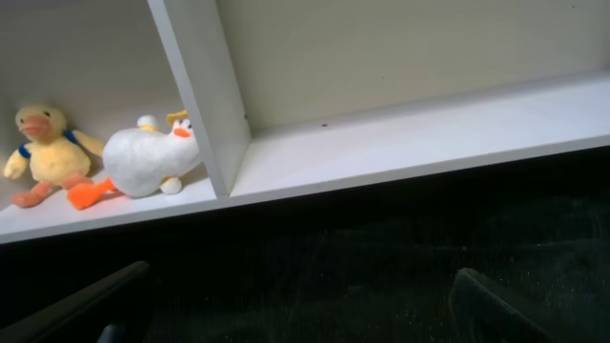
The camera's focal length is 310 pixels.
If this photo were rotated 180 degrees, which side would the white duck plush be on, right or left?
Right
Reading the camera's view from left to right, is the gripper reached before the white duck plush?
No
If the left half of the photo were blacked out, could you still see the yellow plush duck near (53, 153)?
No
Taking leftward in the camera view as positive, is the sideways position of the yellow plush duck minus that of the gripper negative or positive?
Positive
